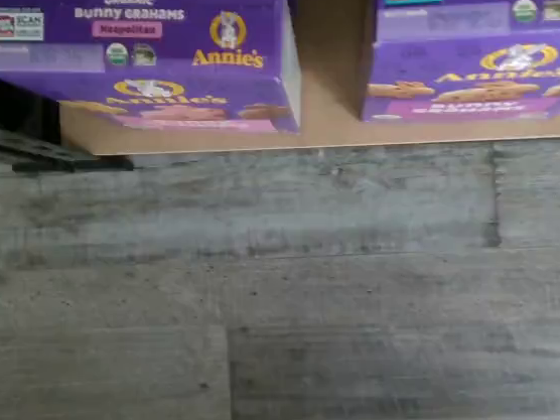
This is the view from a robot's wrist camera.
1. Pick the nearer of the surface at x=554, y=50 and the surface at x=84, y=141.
The surface at x=554, y=50
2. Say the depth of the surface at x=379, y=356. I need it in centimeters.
Approximately 52.4 cm
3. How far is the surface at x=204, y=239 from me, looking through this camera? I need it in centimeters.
Approximately 54.6 cm
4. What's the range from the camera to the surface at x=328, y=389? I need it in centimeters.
Approximately 52.7 cm
